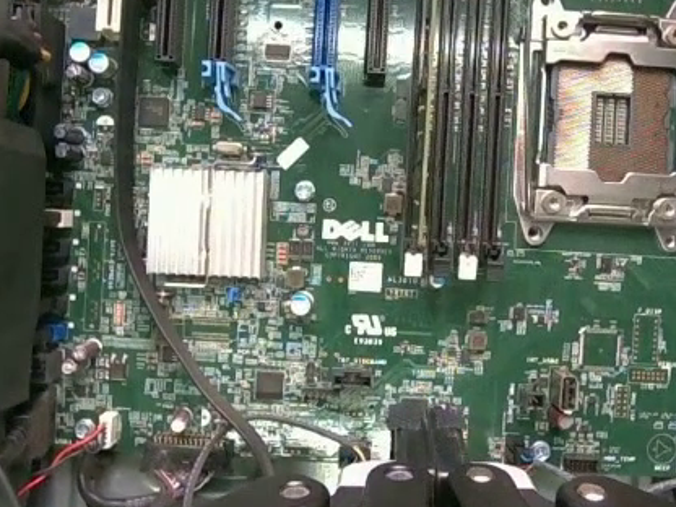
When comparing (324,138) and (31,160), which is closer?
(31,160)

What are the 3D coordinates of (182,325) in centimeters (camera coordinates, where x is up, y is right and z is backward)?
(-2.8, -6.1, -25.9)

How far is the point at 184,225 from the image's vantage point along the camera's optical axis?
0.25 m

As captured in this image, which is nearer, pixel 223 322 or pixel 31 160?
pixel 31 160

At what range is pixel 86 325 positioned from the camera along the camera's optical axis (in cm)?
26.1

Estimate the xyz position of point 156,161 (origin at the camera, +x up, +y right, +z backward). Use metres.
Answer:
(0.037, -0.071, -0.258)

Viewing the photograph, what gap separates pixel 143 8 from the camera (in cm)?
25.3

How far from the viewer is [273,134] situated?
10.05 inches

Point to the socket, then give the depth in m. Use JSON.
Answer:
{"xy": [611, 117], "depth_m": 0.247}

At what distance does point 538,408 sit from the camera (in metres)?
0.25

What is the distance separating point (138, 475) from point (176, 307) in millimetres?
69

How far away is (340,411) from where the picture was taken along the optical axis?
0.848 feet

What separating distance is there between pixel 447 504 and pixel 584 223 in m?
0.17

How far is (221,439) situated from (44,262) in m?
0.10

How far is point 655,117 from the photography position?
24.5 cm

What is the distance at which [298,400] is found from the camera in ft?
0.85

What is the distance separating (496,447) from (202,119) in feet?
0.58

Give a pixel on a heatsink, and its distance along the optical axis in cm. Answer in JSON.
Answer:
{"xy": [207, 223], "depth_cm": 25.0}
